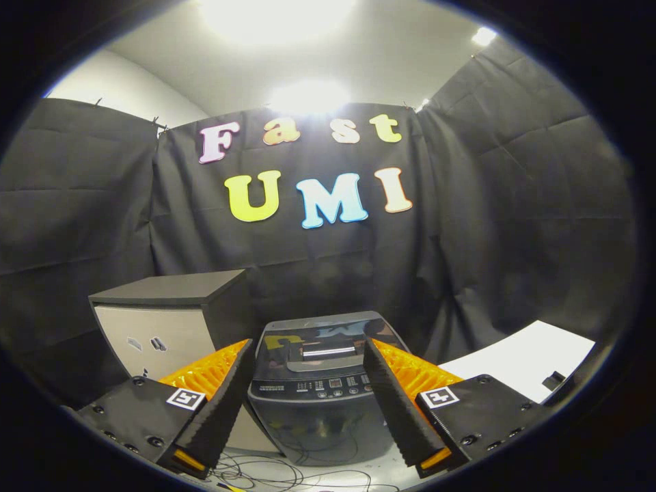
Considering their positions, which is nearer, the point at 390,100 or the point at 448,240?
the point at 448,240

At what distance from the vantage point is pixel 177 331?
13.92 inches

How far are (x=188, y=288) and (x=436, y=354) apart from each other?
1.355 meters

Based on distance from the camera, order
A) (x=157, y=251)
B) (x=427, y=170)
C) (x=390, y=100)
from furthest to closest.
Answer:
(x=390, y=100), (x=427, y=170), (x=157, y=251)

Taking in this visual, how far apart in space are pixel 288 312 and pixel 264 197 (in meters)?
0.734

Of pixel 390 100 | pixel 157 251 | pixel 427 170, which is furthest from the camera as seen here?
pixel 390 100

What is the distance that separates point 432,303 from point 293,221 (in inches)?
38.52

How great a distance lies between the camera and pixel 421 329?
1.218m

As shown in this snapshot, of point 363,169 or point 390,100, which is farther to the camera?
point 390,100

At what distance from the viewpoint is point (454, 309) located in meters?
1.059

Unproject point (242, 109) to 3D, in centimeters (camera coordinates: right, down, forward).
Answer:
(-107.9, -210.3, 228.1)

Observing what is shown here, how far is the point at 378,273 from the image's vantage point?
1.176 m

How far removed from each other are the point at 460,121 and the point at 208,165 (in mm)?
1510

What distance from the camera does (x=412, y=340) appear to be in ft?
3.969

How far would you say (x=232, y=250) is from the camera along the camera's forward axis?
44.28 inches

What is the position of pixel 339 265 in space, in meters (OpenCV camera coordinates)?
(0.060, 0.116, 1.167)

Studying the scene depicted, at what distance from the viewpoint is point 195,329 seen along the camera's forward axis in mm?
355

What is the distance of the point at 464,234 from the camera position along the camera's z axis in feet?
3.247

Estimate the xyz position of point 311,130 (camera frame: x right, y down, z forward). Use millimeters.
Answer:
(-89, -808, 1195)

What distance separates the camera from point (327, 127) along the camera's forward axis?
1206mm

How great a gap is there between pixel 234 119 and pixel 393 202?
119.5 centimetres

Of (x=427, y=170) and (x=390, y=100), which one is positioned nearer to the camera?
(x=427, y=170)

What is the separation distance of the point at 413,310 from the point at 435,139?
1.195 meters
